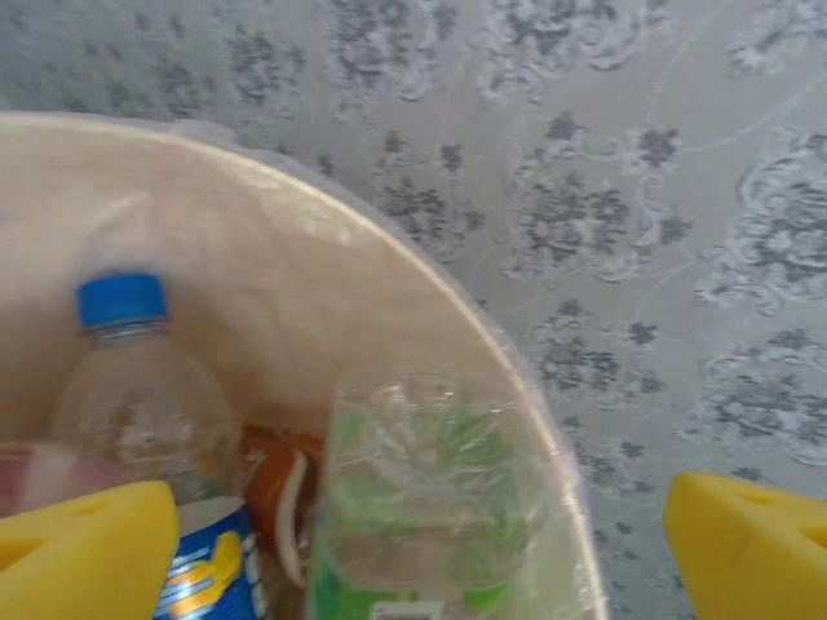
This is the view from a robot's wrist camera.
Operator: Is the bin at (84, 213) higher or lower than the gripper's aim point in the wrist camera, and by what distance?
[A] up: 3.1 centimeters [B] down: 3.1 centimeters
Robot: A
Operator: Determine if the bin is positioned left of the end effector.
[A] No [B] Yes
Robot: B
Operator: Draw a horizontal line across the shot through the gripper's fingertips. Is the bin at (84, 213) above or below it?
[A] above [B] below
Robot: A
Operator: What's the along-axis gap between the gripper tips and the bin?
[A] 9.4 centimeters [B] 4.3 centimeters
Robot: A
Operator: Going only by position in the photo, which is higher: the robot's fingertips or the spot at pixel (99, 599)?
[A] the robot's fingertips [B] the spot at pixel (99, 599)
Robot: A
